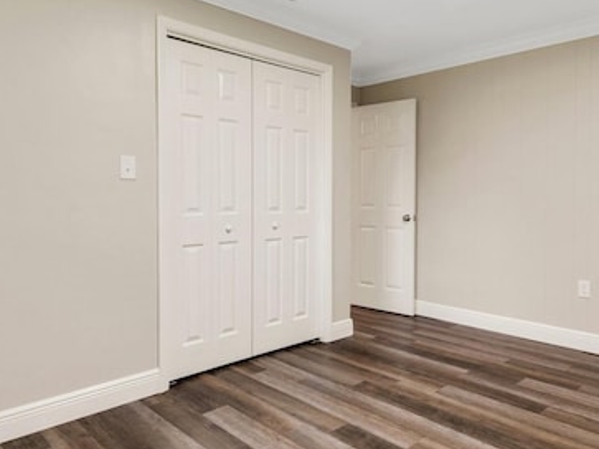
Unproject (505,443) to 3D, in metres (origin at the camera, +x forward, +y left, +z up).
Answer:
(2.15, -0.96, -1.00)

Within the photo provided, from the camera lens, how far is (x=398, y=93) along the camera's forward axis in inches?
177

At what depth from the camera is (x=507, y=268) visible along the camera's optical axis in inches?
146

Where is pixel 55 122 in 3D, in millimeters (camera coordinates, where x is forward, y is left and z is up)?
(2450, 1191, 518)

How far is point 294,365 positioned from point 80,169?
1797 mm

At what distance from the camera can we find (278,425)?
245cm

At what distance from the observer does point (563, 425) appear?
228 cm

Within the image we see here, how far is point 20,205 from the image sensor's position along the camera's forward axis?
7.86 ft

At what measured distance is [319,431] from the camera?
236cm

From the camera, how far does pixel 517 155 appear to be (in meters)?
3.59

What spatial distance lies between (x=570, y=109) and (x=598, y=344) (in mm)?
1742

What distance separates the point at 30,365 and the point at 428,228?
10.3 feet

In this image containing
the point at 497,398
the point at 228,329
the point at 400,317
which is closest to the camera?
the point at 497,398

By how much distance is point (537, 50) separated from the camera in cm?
339

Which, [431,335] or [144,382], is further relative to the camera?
[431,335]

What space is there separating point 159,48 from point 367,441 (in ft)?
7.75

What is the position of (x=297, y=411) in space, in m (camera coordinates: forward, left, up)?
(2.58, -0.01, -0.97)

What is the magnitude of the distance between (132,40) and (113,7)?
7.4 inches

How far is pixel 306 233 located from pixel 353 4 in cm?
171

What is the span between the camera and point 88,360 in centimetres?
265

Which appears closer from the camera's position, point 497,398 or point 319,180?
point 497,398

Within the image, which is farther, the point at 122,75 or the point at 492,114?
the point at 492,114

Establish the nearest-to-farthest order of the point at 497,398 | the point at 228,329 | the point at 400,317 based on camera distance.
the point at 497,398, the point at 228,329, the point at 400,317
